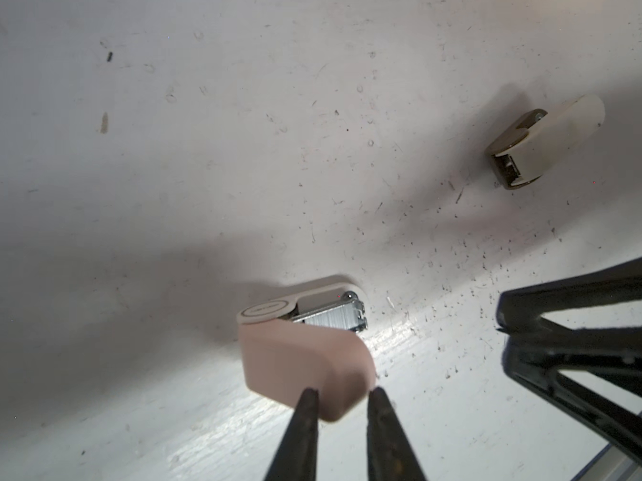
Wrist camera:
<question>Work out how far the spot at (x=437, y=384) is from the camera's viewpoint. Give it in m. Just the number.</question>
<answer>0.191</answer>
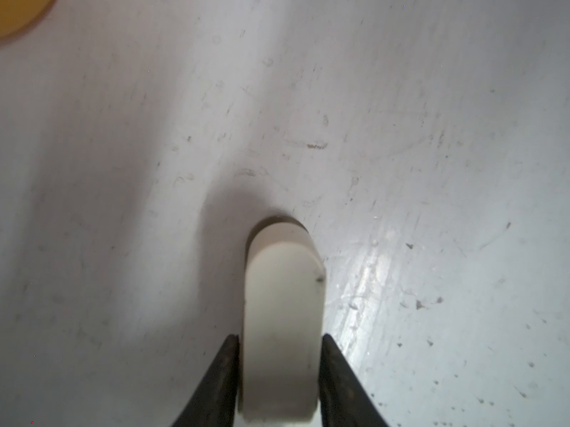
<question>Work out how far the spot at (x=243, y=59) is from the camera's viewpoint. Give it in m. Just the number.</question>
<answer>0.098</answer>
